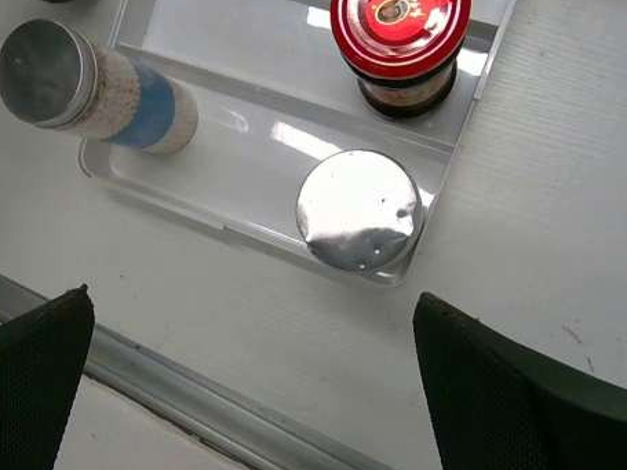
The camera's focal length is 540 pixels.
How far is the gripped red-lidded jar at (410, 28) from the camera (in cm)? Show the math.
True size ≈ 6.3 cm
Edge pixels: (332, 28), (466, 28)
Apparent size = 466 − 332 = 134 px
Distance = focal length × true size / apparent size = 540 × 6.3 / 134 = 25.4 cm
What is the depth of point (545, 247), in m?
0.366
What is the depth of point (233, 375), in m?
0.434
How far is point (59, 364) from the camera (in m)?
0.127
